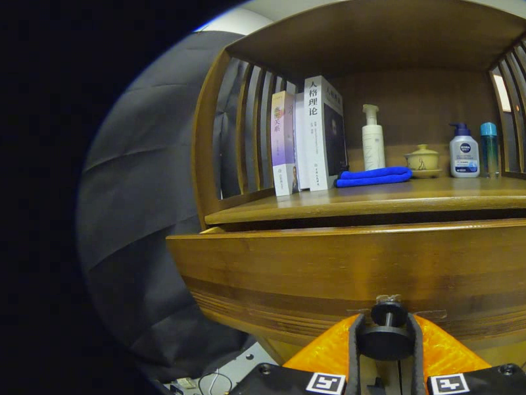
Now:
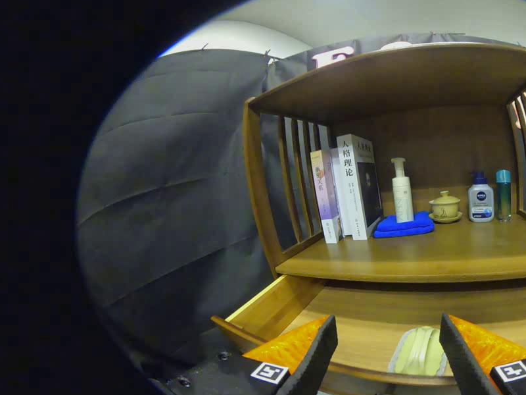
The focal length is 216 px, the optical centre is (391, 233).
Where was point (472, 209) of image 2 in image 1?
[455, 162]
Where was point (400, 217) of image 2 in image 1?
[370, 167]
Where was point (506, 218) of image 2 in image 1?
[493, 175]
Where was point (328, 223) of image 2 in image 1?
[281, 169]
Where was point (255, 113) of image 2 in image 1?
[227, 56]
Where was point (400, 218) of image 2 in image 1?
[369, 168]
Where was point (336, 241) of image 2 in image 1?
[289, 193]
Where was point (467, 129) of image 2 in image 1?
[447, 89]
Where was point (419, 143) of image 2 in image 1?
[395, 102]
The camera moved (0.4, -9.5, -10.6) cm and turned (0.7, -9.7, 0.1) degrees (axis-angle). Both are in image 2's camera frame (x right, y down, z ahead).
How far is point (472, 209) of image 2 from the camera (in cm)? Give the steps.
Match in image 1: (455, 162)
Lens distortion: too large to triangulate
Depth ~ 50.2 cm
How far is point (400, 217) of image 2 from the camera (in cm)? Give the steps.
Match in image 1: (370, 167)
Lens distortion: too large to triangulate
Depth ~ 52.4 cm
